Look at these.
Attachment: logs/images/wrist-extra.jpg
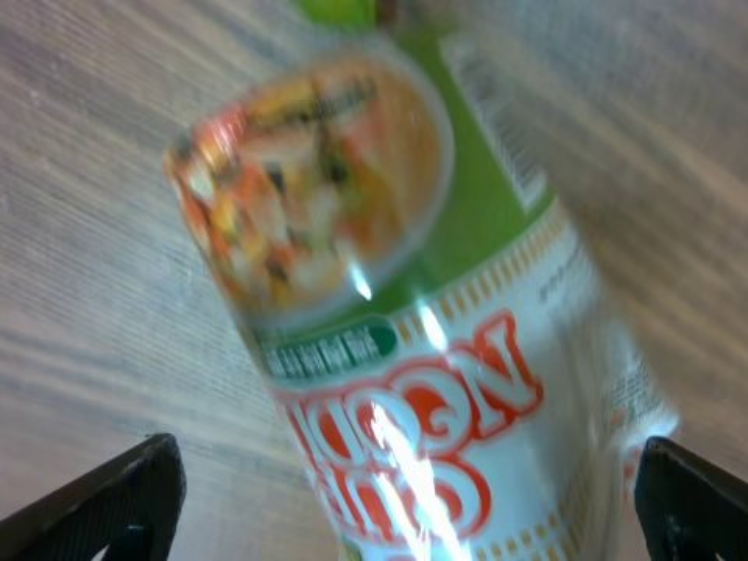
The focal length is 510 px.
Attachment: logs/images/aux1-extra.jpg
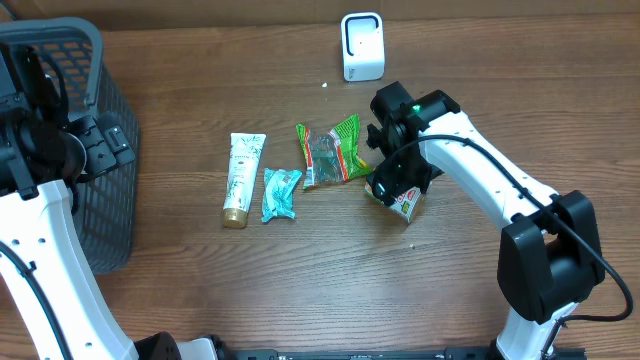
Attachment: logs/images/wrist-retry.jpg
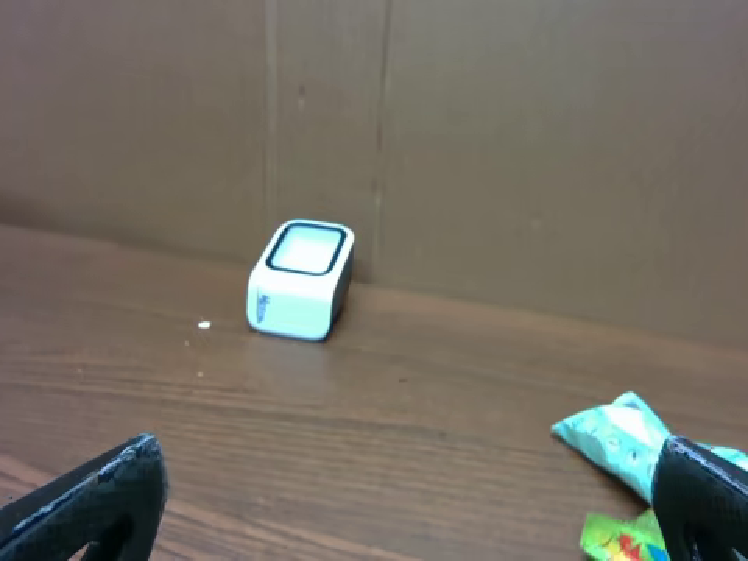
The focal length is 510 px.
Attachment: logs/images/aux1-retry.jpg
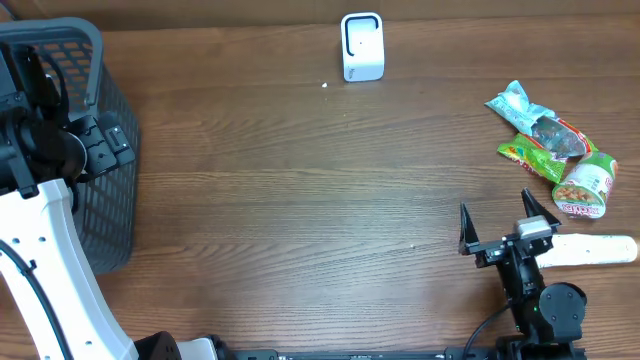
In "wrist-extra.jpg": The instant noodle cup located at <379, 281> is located three centimetres from the end effector's fingertips.
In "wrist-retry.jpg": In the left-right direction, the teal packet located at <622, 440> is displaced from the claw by fifteen centimetres right.
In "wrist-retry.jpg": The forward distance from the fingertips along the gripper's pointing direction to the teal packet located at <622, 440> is twenty-one centimetres.
